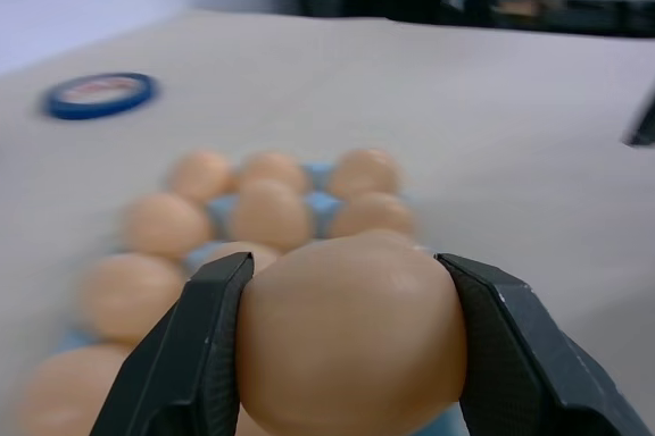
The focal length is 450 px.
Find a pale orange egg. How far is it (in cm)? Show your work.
Pixel: (202, 176)
Edges: (171, 189), (231, 163)
Apparent size = √((231 − 171)² + (189 − 163)²) = 65 px
Physical size ≈ 3.9 cm
Depth = focal length × physical size / apparent size = 450 × 3.9 / 65 = 27.0 cm
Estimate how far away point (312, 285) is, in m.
0.082
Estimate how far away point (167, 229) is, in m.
0.224
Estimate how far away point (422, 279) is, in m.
0.085
